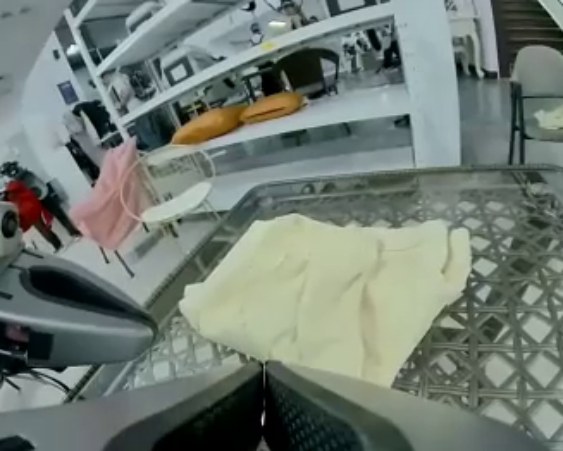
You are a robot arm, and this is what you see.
farther from camera: pixel (360, 140) or pixel (190, 59)?
A) pixel (190, 59)
B) pixel (360, 140)
B)
Pixel (333, 23) to pixel (360, 140), how far?
A) 97 centimeters
B) 59 centimeters
C) 262 centimeters
D) 160 centimeters
A)
I'd like to know which is nearer the camera: pixel (333, 23) or pixel (247, 133).
A) pixel (333, 23)
B) pixel (247, 133)
A)
Pixel (173, 174) vs pixel (93, 324): is the first one nearer the camera?
A) No
B) Yes
A)
Quick one: depth of pixel (431, 307)?
A) 10 centimeters
B) 45 centimeters
C) 21 centimeters
D) 5 centimeters
C)
What's the distance between pixel (431, 307) and pixel (93, 324)?
A) 39 centimeters
B) 60 centimeters
C) 26 centimeters
C)
